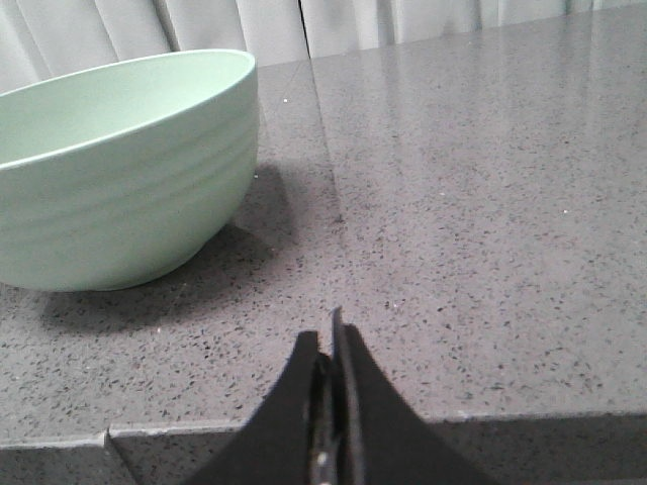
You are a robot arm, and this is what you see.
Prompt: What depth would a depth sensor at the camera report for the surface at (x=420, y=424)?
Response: 75 mm

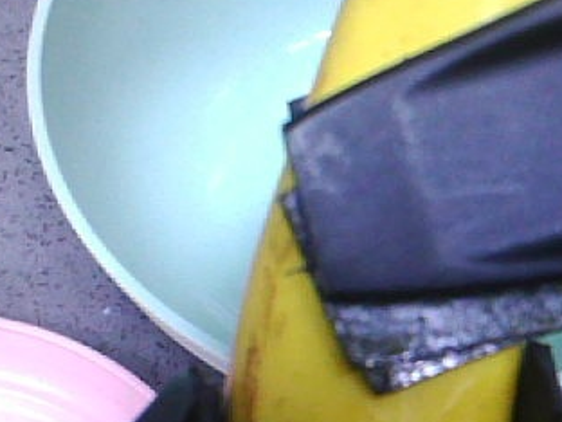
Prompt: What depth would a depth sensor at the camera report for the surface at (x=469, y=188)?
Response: 92 mm

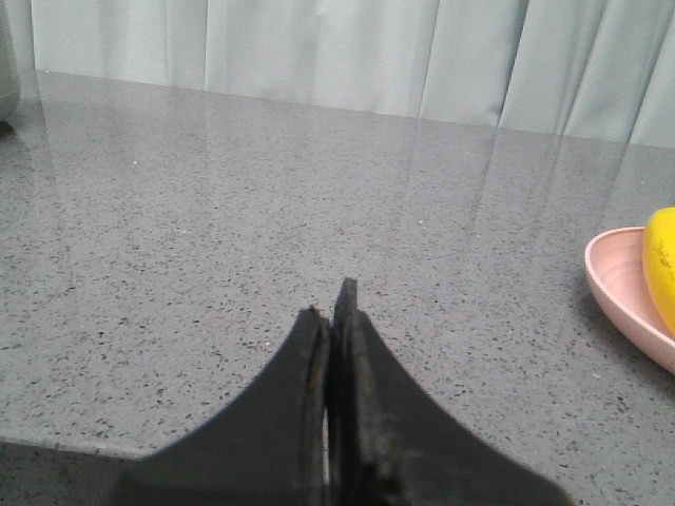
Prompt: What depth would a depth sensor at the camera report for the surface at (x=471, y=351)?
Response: 254 mm

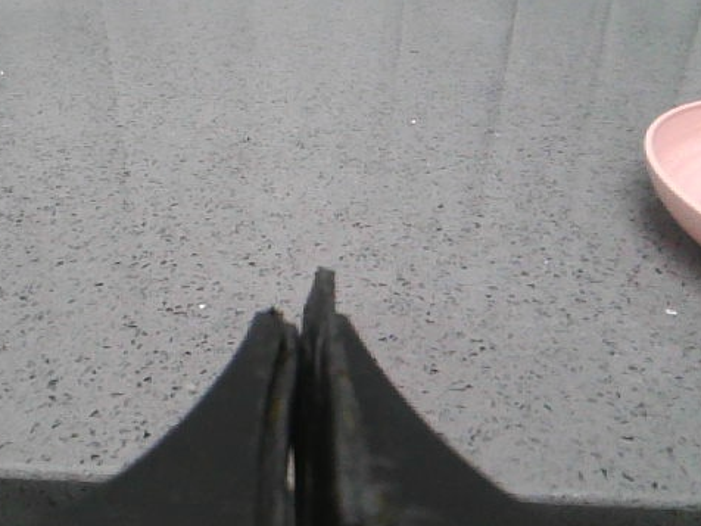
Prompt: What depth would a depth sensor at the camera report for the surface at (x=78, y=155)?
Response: 331 mm

